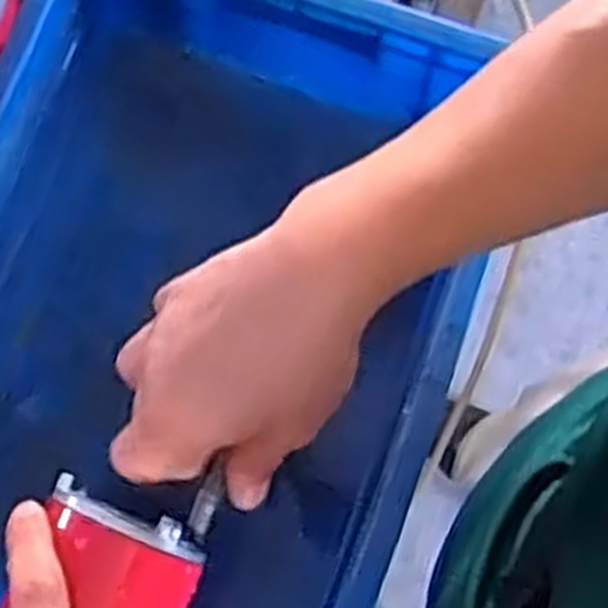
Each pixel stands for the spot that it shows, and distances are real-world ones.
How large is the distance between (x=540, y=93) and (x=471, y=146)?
0.103 ft

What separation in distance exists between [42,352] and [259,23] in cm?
25.4

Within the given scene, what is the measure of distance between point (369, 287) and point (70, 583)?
0.177 meters

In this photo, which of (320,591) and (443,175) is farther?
(320,591)

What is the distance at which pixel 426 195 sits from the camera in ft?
1.289

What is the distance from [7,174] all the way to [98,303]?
0.400ft

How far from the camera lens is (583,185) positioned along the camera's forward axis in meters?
0.404

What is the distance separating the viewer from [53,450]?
0.670 metres

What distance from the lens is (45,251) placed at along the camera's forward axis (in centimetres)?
67.4

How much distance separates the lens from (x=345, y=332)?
413 millimetres

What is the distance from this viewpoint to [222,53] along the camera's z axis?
0.677 m

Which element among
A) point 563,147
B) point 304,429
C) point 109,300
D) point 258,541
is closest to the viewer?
point 563,147

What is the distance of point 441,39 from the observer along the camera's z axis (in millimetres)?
585

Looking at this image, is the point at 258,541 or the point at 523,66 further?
the point at 258,541

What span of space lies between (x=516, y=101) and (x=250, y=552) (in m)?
0.338

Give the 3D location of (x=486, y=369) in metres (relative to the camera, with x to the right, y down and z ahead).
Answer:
(0.252, 0.090, 1.455)

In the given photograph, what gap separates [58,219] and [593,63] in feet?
1.297

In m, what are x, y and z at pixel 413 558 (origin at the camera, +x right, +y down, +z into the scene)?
(0.150, 0.349, 1.446)

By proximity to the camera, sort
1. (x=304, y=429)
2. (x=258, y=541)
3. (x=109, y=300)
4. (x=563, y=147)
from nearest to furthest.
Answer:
(x=563, y=147)
(x=304, y=429)
(x=258, y=541)
(x=109, y=300)

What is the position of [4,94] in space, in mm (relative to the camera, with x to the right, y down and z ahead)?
(-169, -118, 572)

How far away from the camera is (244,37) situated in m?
0.655

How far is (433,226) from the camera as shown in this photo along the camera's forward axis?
1.313 ft

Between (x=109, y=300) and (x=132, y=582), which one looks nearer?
(x=132, y=582)
